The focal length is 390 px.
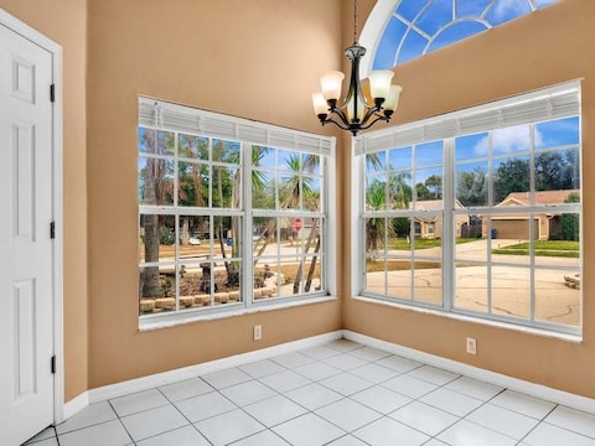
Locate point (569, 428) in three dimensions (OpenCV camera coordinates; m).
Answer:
(1.66, 1.26, 2.38)

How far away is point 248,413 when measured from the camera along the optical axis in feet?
8.41

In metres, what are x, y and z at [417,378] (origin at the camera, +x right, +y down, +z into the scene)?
(0.97, 1.27, 3.15)

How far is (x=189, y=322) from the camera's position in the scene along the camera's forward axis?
10.3 feet

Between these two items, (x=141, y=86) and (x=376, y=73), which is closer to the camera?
(x=376, y=73)

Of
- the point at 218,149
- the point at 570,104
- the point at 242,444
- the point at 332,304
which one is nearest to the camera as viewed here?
the point at 242,444

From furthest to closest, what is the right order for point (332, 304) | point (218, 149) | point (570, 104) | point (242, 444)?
point (332, 304), point (218, 149), point (570, 104), point (242, 444)

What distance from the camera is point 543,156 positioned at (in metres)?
2.89

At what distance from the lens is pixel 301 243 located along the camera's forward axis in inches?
159

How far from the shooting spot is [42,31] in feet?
7.61

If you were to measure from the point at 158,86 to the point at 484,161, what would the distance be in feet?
8.86

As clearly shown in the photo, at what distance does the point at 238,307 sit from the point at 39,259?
1677 millimetres

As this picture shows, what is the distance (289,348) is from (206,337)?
91 centimetres

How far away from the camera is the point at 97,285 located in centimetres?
274

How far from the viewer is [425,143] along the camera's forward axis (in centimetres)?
356

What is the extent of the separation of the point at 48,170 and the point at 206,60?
157 cm

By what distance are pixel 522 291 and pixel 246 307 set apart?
2.29m

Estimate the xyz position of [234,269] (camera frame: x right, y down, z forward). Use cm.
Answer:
(-58, 43, 354)

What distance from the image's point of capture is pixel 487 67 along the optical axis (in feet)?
10.2

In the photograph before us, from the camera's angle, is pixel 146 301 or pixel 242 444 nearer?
pixel 242 444

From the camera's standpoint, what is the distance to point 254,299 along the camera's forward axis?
144 inches

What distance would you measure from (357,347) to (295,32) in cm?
322

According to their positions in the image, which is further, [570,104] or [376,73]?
[570,104]
